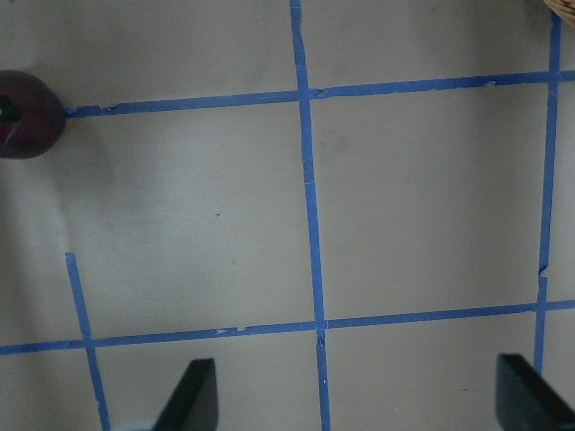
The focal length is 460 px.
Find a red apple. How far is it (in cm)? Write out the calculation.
Location: (32, 112)
Opposite edges: (33, 76), (33, 157)
Apparent span = 157 - 76 = 81 px
Real span ≈ 7.0 cm
Depth = focal length * real span / apparent span = 460 * 7.0 / 81 = 39.8 cm
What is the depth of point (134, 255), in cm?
46.1
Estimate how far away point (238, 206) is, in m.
0.451
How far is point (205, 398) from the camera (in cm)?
13.3
